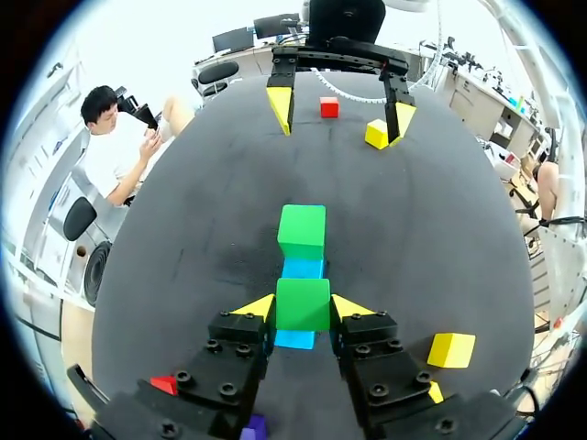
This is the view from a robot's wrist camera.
Estimate depth: the blue cube at pixel column 295, row 340. Give it in centimeters. Leave out the unit.
=> 11.8
Estimate depth: point column 196, row 317. Give it in centimeters. Leave out the unit.
=> 15.7
Estimate depth: point column 376, row 135. Give it in centimeters. Leave out the unit.
=> 23.6
Estimate depth: point column 225, row 131. Give it in centimeters. Leave out the unit.
=> 31.8
Estimate depth: point column 395, row 224. Give it in centimeters. Leave out the unit.
=> 19.1
Estimate depth: point column 201, row 280. Give it in centimeters. Leave out the unit.
=> 17.7
Give the range difference of point column 374, row 140 relative to point column 426, row 230. Give it in centimeters. Leave out the unit.
=> 6.2
